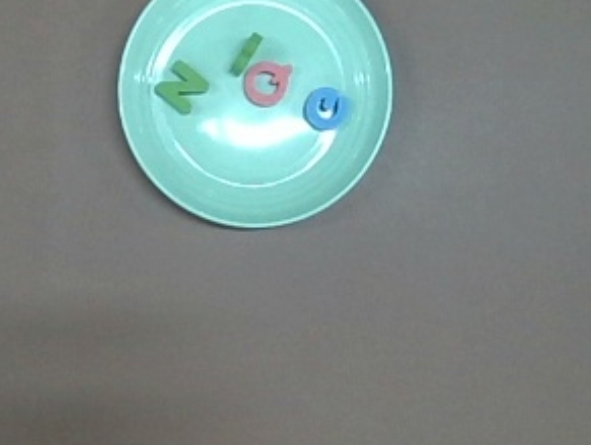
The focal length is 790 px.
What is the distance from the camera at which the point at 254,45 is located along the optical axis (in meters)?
0.588

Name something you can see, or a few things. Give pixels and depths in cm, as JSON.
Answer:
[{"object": "pale green plate", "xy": [240, 179], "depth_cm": 58.8}]

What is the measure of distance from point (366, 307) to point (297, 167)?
118 millimetres

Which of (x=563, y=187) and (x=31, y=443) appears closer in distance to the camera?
(x=31, y=443)

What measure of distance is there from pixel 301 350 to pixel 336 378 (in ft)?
0.112

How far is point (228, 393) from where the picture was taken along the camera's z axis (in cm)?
59.5

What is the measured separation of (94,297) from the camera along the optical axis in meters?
0.583

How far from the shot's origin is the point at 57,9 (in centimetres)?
57.8

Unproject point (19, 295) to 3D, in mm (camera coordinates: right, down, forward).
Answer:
(-210, 56, 576)

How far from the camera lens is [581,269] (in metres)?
0.626

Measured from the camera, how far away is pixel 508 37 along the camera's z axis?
618 millimetres

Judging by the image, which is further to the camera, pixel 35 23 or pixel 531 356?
pixel 531 356

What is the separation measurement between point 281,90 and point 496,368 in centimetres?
26.6

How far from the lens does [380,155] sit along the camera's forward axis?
1.993 feet

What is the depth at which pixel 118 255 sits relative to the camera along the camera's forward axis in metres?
0.585

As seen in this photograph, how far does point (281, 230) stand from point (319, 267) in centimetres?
4.0

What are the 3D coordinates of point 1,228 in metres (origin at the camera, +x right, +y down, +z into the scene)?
(-0.224, 0.004, 0.574)

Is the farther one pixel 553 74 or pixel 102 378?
pixel 553 74
